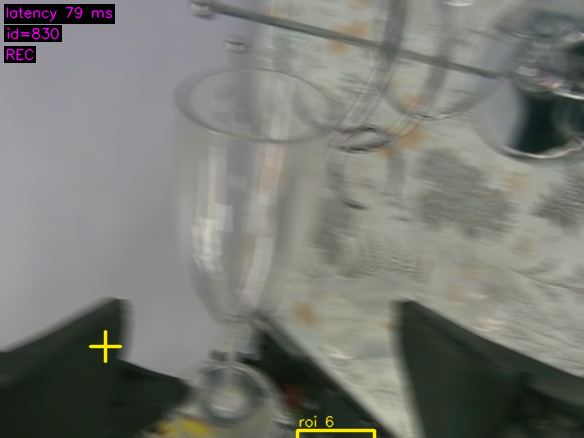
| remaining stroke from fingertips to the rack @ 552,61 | 10.3 inches. |
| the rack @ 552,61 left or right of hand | Right. |
